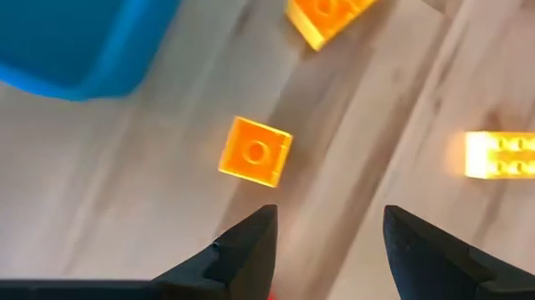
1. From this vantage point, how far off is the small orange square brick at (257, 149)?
18.0 centimeters
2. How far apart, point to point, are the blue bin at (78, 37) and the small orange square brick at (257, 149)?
11.2 centimeters
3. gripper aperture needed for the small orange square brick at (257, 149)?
3.4 centimeters
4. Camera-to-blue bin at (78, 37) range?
16.6 centimeters
